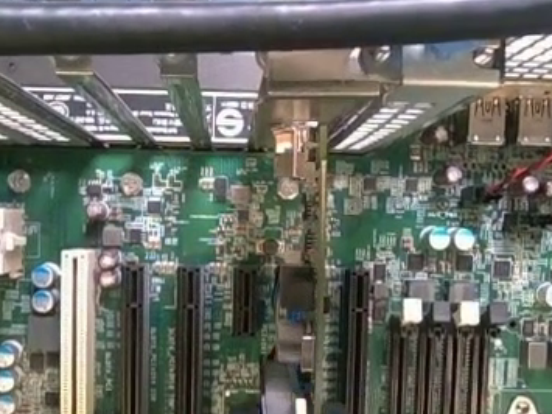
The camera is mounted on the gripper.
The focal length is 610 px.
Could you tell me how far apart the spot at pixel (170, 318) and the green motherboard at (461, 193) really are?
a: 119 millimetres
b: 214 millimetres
a
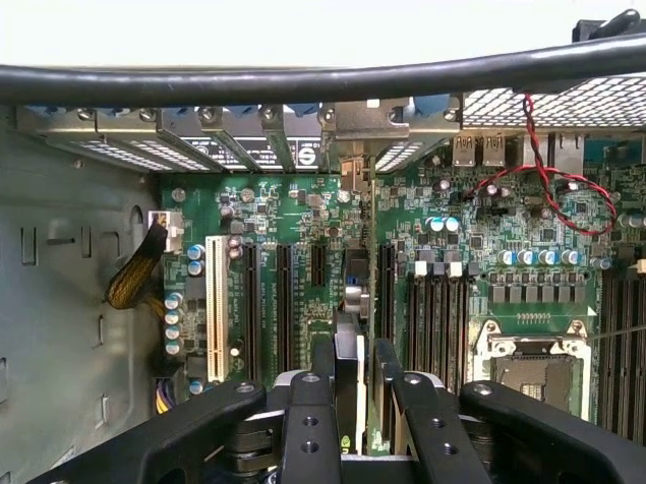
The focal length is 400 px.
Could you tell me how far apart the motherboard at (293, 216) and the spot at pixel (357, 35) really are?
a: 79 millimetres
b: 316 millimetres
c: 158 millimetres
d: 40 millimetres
c
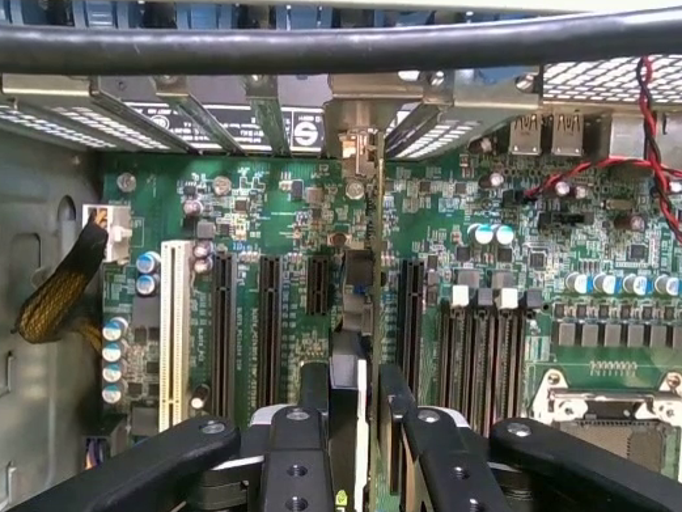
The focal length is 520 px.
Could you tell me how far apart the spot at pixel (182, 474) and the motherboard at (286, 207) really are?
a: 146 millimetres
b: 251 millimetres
a
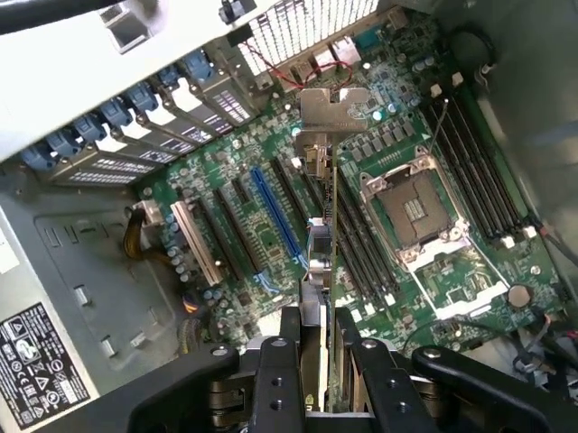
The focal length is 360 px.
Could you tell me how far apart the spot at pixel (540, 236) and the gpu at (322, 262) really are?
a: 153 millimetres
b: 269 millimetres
b
